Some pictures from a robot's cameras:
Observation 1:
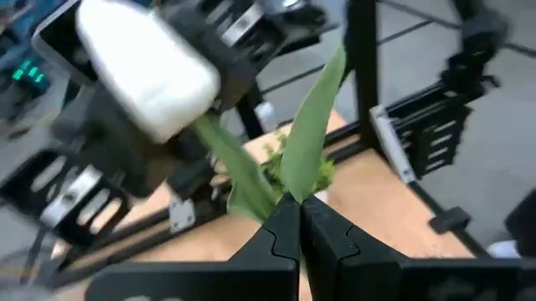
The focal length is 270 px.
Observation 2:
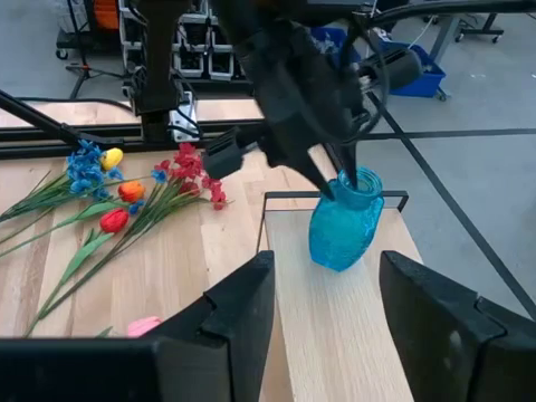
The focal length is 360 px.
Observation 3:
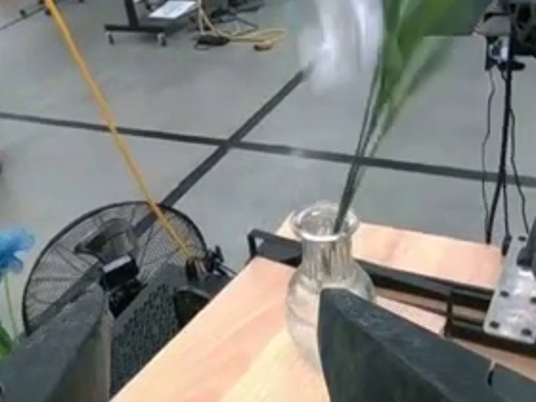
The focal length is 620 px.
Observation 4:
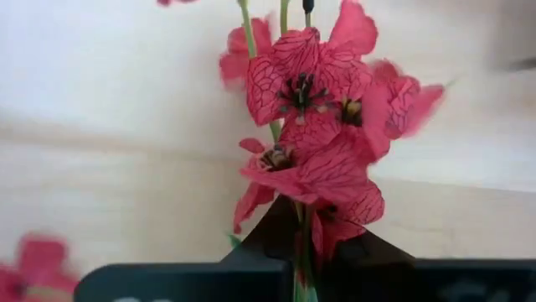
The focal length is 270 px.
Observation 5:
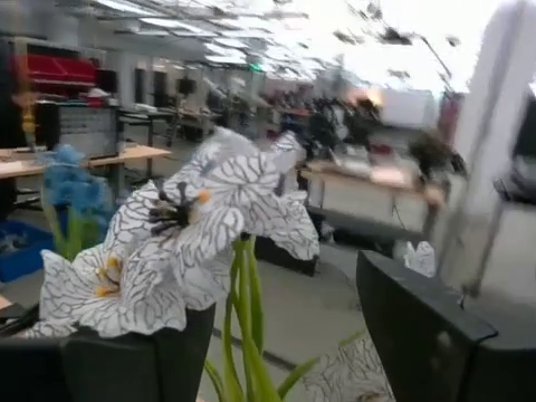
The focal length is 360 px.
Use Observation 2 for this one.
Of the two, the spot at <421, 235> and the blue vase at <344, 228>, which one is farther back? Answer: The spot at <421, 235>.
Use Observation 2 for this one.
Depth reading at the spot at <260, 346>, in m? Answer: ~0.083 m.
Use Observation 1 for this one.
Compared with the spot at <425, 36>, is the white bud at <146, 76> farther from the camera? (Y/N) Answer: N.
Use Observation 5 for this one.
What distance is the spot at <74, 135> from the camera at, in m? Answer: ~2.480 m.
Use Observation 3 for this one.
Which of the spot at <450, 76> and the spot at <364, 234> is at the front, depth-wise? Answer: The spot at <364, 234>.
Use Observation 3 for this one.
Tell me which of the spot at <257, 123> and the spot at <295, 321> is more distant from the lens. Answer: The spot at <257, 123>.
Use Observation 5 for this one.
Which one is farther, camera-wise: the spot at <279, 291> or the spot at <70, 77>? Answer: The spot at <70, 77>.
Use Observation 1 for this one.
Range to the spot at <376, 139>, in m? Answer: ~0.553 m.
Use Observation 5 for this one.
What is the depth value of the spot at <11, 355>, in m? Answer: ~0.034 m.
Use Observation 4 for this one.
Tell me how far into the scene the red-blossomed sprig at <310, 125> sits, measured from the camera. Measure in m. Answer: ~0.085 m.
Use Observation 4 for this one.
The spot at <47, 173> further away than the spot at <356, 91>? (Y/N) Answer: Y.
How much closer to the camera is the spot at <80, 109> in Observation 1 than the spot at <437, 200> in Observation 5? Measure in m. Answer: 2.220 m.
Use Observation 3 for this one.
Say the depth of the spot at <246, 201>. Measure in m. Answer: ~2.568 m.
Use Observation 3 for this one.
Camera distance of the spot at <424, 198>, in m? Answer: ~2.473 m.
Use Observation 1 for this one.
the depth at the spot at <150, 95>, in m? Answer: ~0.130 m.
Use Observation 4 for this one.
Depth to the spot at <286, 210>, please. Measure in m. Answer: ~0.085 m.
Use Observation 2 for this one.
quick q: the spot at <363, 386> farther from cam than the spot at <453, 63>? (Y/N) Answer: N.
